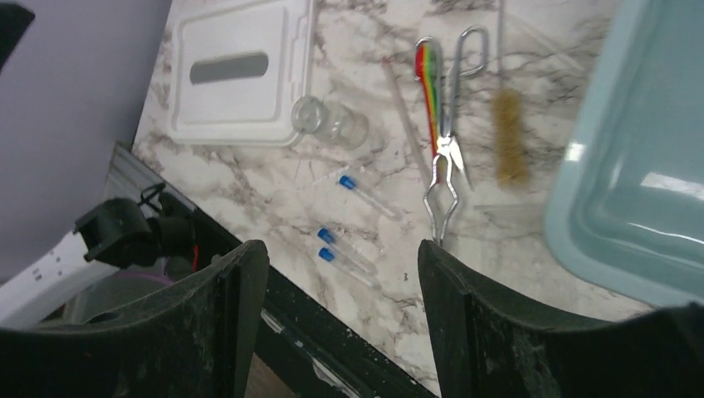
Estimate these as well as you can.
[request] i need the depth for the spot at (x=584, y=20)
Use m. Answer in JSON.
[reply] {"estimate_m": 0.308}
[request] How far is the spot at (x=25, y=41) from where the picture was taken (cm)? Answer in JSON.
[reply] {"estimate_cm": 54.1}
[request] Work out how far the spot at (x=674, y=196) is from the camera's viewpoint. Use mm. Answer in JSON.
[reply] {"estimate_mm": 276}
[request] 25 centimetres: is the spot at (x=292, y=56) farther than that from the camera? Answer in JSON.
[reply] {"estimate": true}
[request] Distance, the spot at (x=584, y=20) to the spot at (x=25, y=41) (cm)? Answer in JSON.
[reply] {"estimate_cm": 74.1}
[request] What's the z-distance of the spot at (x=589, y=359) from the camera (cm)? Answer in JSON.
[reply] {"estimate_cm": 4.5}
